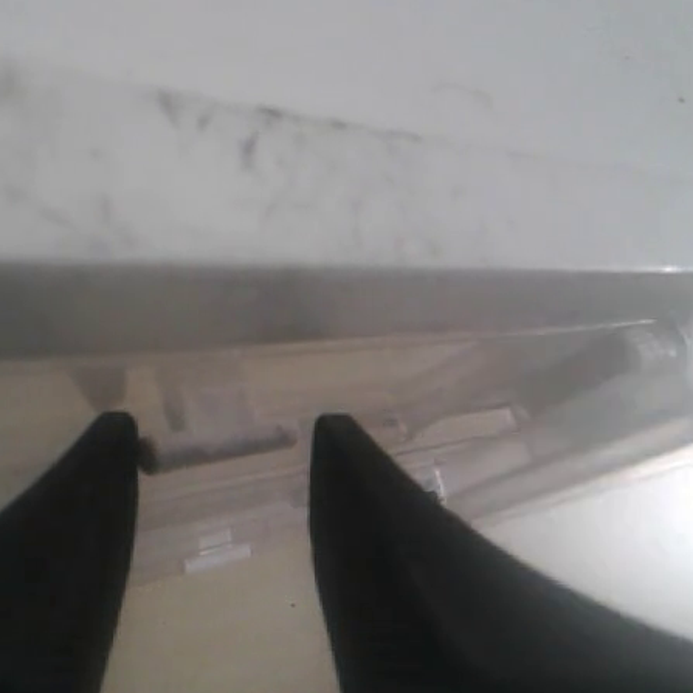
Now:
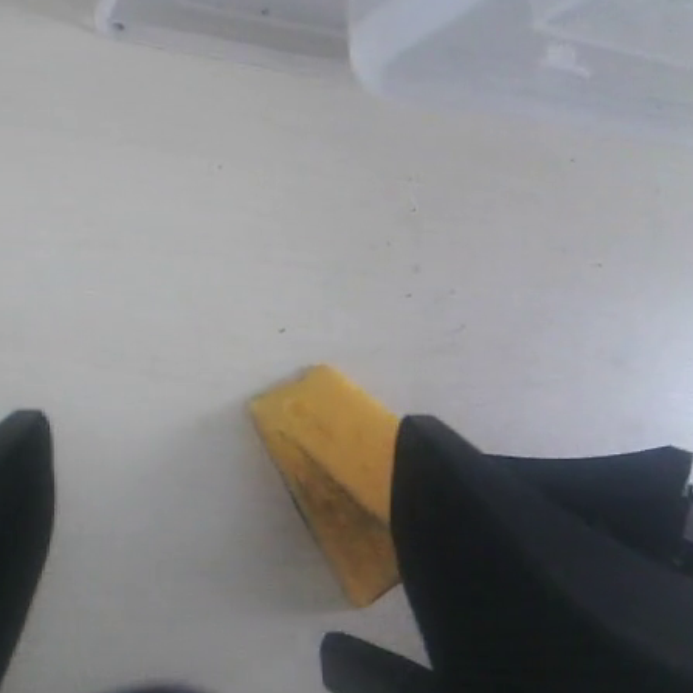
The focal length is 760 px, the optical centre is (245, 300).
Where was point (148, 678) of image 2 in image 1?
out of view
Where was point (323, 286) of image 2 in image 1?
out of view
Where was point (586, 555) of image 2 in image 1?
on the gripper
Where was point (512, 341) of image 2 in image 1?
out of view
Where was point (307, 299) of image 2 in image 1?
out of view
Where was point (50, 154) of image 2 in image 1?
out of view
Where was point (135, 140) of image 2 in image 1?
out of view
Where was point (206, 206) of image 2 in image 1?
out of view
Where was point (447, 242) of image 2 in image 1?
out of view
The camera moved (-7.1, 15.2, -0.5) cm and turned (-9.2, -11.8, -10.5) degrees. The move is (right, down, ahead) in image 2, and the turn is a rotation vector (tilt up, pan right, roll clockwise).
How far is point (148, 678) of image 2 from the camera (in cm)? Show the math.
Match in image 1: out of view, so can't triangulate
Depth ~ 21.3 cm
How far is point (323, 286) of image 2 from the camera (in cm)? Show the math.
Match in image 1: out of view, so can't triangulate
Depth ~ 27.4 cm
